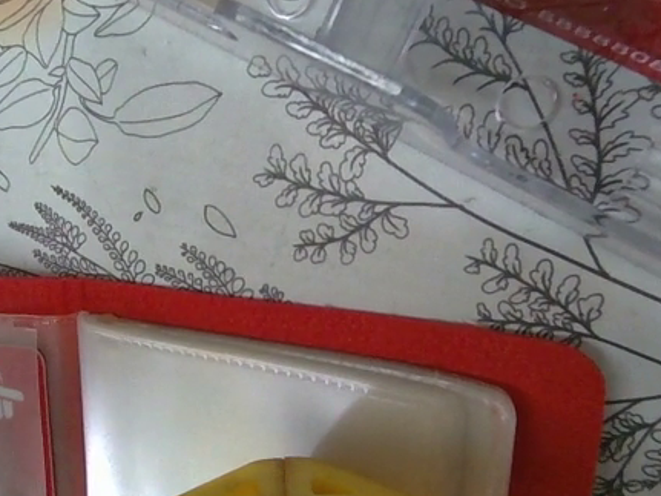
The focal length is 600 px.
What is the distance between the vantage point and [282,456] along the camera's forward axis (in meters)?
0.09

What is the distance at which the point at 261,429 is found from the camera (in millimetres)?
94

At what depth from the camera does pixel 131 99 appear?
0.324 feet

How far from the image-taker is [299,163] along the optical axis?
0.09 m

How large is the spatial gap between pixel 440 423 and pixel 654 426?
0.092ft

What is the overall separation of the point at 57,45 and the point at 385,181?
0.206 ft

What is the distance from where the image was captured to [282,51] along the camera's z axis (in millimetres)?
90

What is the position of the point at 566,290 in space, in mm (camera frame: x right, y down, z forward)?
(32, 6, 84)

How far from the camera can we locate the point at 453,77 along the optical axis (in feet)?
0.27

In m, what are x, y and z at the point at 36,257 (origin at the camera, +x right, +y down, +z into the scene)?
(-0.057, 0.002, 0.111)

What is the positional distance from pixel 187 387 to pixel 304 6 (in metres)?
0.06

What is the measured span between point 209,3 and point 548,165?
0.182ft

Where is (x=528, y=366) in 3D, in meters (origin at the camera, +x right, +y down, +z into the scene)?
(0.027, 0.016, 0.084)

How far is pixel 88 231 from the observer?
0.11m

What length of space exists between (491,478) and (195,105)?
71mm

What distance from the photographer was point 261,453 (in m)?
0.10

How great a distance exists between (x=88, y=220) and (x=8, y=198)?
0.02 meters

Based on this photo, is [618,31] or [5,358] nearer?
[618,31]

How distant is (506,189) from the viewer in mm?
84
